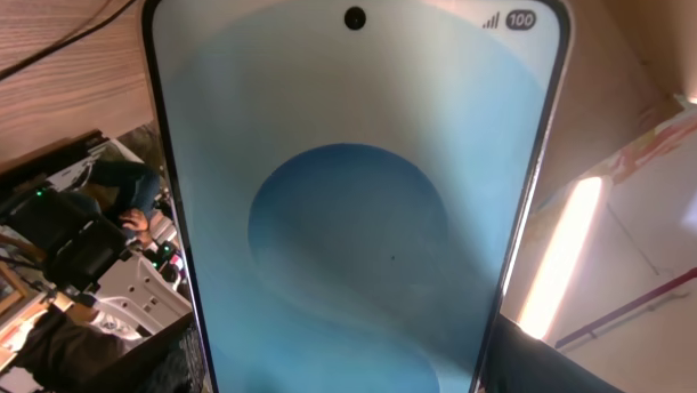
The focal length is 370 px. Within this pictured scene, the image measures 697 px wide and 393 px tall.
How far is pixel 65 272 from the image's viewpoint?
0.417 m

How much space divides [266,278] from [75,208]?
0.483 metres

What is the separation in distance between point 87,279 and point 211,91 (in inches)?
18.10

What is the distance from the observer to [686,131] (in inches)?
99.28

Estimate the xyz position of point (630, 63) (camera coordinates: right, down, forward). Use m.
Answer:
(0.591, -0.279, 0.774)

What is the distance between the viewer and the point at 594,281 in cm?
259.8

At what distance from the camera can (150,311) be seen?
425 mm

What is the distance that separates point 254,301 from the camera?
0.087m

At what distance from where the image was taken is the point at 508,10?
2.47 inches

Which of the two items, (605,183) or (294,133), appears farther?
(605,183)

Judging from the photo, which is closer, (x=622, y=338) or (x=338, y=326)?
(x=338, y=326)

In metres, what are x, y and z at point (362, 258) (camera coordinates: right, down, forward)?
(0.003, 0.014, 0.083)

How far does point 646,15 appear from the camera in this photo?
0.672m

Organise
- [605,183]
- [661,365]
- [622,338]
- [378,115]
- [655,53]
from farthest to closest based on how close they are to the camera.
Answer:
[605,183] > [622,338] > [661,365] > [655,53] > [378,115]

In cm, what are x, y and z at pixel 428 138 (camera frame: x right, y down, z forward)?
(1.5, -1.1, 7.2)

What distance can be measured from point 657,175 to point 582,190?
0.521 m

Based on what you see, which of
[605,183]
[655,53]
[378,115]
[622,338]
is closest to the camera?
[378,115]

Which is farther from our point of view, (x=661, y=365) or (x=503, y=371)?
(x=661, y=365)

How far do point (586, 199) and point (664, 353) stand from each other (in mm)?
1041

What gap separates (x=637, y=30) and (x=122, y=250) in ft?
3.203

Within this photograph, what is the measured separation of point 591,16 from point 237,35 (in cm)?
90.6

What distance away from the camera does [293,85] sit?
68mm

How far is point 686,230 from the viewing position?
2.414 m
